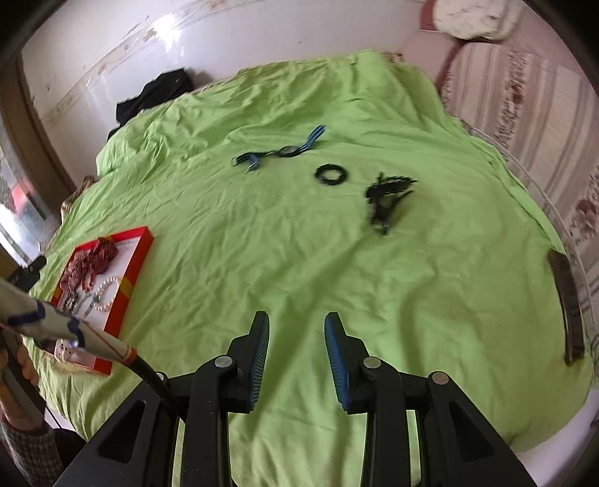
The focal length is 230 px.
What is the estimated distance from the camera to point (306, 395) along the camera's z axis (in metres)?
0.175

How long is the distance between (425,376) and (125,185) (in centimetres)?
77.0

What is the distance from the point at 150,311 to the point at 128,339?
0.169 feet

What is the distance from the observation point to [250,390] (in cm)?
6.6

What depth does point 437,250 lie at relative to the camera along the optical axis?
0.243 meters

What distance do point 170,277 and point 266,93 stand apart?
489 mm

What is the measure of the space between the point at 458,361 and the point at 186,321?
0.971 ft

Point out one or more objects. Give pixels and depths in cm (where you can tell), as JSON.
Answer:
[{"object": "striped sofa", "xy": [524, 112]}, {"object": "black hair clip", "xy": [387, 198], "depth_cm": 27.9}, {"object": "tray", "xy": [138, 262], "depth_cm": 31.4}, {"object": "black hair tie", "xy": [331, 174]}, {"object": "dark strip", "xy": [566, 306]}, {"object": "blue-strap watch", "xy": [281, 151], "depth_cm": 46.8}]

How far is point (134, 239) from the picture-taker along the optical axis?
1.184 ft

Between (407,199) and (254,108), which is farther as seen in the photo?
(254,108)

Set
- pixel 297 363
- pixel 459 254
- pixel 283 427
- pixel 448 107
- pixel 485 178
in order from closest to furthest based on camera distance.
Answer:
pixel 283 427 → pixel 297 363 → pixel 459 254 → pixel 485 178 → pixel 448 107

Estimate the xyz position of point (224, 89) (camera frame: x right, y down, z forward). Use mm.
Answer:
(-192, -451, 472)

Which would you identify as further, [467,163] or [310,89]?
[310,89]

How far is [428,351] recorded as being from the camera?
0.567ft

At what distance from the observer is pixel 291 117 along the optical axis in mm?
485

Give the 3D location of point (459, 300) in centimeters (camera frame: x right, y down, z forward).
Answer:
(17.7, 4.5, 20.0)

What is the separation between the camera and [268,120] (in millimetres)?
489

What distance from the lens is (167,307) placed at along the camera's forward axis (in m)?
0.263
